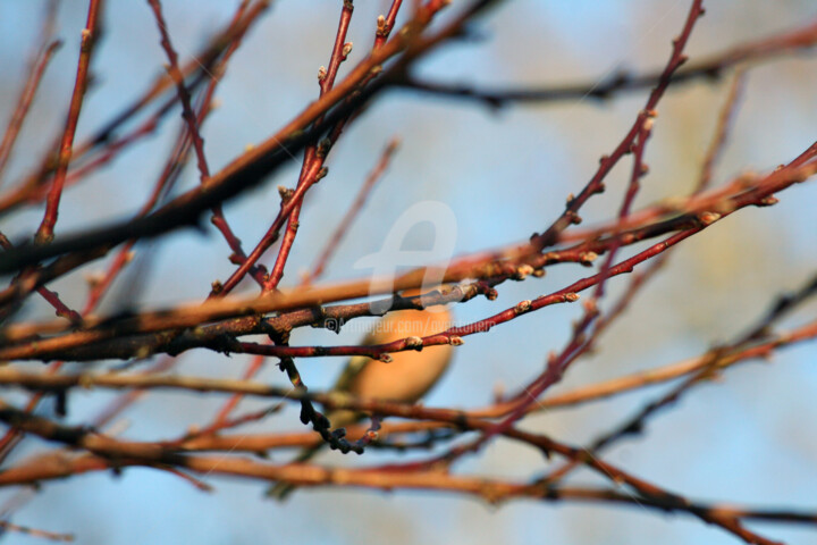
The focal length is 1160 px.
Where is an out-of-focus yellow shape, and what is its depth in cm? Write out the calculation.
Position in the image: (389, 375)
Edge pixels: (269, 495), (448, 309)
Apparent size = √((448 − 269)² + (495 − 309)²) = 258 px
True size ≈ 12.5 cm
Depth = focal length × true size / apparent size = 1160 × 12.5 / 258 = 56.2 cm
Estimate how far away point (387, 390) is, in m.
0.565
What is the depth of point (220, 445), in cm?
35.8
